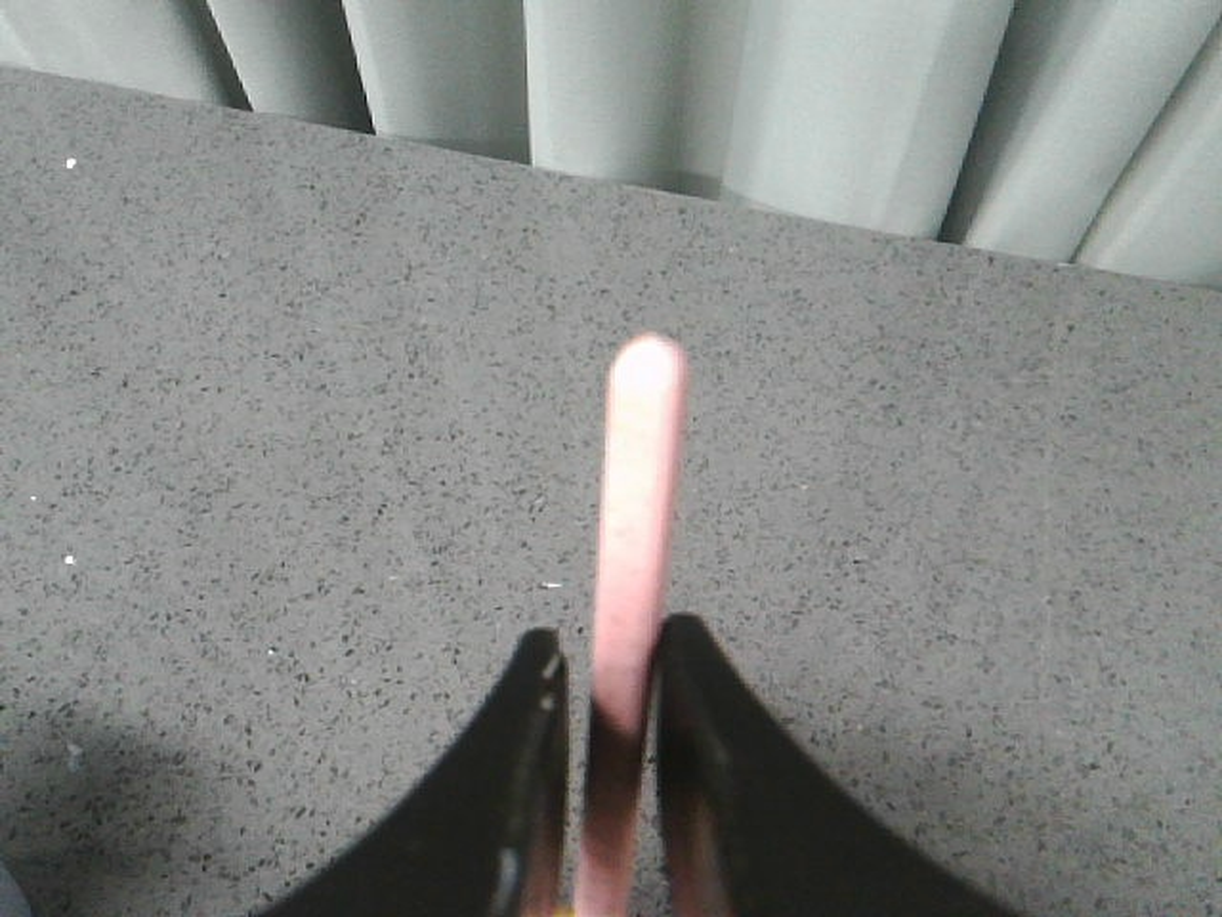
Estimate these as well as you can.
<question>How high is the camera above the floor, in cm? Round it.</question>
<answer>28</answer>
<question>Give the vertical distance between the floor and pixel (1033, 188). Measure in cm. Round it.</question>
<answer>3</answer>
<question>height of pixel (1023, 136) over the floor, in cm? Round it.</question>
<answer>5</answer>
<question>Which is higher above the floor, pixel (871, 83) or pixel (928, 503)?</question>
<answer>pixel (871, 83)</answer>
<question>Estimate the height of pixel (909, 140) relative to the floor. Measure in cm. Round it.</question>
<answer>5</answer>
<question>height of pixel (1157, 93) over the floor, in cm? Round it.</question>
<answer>8</answer>
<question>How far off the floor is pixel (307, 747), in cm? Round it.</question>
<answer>0</answer>
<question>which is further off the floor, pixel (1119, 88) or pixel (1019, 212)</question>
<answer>pixel (1119, 88)</answer>
